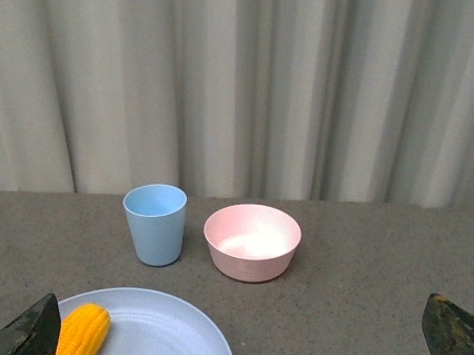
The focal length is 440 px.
Query: From the tips of the fingers, how far is it to the corn? [centimeters] Digits only.
Result: 34.7
